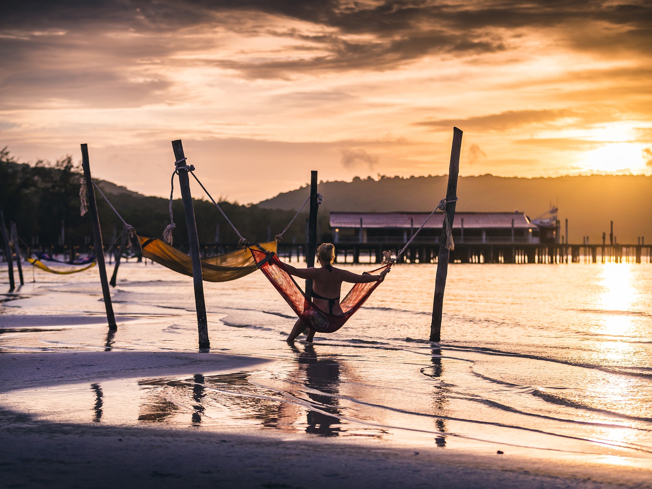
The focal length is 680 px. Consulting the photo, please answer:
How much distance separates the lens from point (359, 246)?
226 ft

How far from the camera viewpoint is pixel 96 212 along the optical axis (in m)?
11.1

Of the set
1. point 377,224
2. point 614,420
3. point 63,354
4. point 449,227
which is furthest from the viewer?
point 377,224

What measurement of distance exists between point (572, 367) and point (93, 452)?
20.5 ft

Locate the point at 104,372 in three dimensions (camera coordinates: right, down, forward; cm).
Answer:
(-229, 133, 700)

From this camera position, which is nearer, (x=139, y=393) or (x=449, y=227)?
(x=139, y=393)

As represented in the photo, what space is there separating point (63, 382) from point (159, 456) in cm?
282

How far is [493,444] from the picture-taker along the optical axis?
4.45 metres

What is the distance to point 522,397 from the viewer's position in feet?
20.7

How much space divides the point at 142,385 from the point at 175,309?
35.9 ft

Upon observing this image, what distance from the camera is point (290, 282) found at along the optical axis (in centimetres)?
883

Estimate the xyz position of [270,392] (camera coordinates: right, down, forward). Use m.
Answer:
(-0.50, 1.33, 6.08)

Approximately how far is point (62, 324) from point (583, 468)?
1076 cm

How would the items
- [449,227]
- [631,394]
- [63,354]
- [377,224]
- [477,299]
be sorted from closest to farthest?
[631,394], [63,354], [449,227], [477,299], [377,224]

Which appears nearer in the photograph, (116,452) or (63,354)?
(116,452)

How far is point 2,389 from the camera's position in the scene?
5952 millimetres

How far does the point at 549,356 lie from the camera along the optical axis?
375 inches

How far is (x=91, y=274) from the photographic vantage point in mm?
42308

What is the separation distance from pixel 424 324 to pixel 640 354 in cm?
511

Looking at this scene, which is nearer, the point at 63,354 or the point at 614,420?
the point at 614,420

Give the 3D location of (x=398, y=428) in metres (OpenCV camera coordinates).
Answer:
(0.52, 1.32, 4.89)

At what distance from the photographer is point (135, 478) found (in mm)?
3588

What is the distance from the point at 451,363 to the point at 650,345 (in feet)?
15.7
